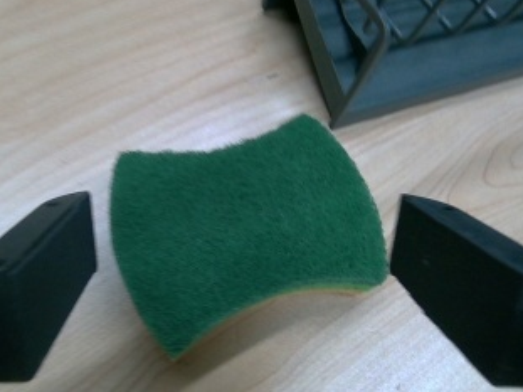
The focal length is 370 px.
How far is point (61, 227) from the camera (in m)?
0.081
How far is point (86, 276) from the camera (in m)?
0.095
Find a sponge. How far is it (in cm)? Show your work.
Pixel: (246, 224)
Edge pixels: (120, 266), (362, 178)
Apparent span = sqrt((362 - 120)^2 + (266 - 178)^2) = 258 px
Physical span: about 10.0 cm
Depth = focal length * physical span / apparent span = 370 * 10.0 / 258 = 14.3 cm
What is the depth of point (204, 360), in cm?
13.8
